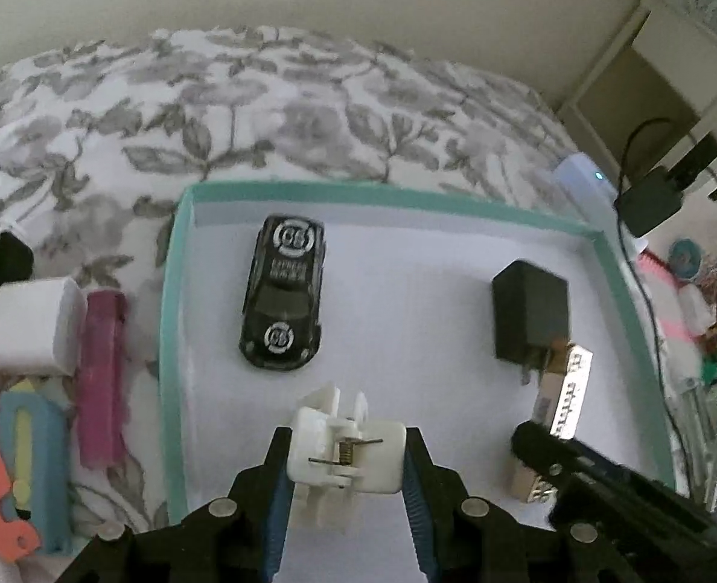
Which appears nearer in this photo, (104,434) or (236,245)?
(104,434)

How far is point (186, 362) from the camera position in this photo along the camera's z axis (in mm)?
146

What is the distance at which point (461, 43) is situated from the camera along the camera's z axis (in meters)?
0.404

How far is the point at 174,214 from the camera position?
0.598 feet

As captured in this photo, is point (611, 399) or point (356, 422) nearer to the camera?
point (356, 422)

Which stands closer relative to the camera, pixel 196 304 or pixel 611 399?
pixel 196 304

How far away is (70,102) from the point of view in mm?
207

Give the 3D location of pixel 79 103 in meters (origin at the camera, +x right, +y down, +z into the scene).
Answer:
(-0.218, -0.163, 0.208)

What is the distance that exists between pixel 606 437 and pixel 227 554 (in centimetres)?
23.9

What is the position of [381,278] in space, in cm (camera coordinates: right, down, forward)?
(1.2, -0.7, 19.5)

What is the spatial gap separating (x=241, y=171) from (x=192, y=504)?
0.584ft

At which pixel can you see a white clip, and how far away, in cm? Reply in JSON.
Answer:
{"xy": [346, 455], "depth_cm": 10.5}

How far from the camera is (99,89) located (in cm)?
22.0

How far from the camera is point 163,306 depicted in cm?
12.7

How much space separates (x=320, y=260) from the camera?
0.535ft

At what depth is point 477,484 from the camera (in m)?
0.156

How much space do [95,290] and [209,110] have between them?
0.146 m

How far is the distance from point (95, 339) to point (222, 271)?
0.227ft
